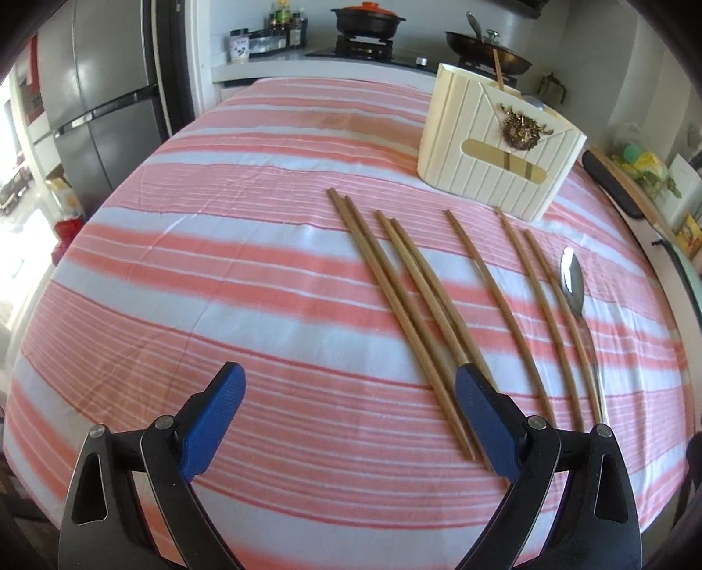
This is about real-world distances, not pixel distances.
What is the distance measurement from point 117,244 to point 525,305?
356 mm

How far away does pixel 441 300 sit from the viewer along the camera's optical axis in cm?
17.6

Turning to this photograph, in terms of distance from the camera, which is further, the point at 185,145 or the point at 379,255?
the point at 185,145

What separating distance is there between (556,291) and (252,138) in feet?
1.23

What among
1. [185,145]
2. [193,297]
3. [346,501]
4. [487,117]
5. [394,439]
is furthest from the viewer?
[185,145]

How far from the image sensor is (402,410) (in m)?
0.13

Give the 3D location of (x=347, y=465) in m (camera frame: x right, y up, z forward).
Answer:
(-0.001, -0.087, 0.114)

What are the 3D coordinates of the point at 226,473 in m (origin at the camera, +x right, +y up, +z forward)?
(-0.061, -0.092, 0.103)

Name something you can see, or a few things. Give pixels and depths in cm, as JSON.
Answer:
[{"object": "chopsticks", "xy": [400, 314], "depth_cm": 16.6}]

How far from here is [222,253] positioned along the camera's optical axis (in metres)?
0.18

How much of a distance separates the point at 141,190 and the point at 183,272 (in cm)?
16.2

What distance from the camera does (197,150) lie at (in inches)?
10.68

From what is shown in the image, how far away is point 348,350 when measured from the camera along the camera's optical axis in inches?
5.94

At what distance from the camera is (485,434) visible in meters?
0.08

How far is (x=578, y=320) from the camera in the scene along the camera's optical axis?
0.586 feet

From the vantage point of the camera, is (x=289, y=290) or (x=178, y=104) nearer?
(x=289, y=290)

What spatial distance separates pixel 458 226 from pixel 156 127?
0.90 metres

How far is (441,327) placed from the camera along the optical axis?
16.4 centimetres
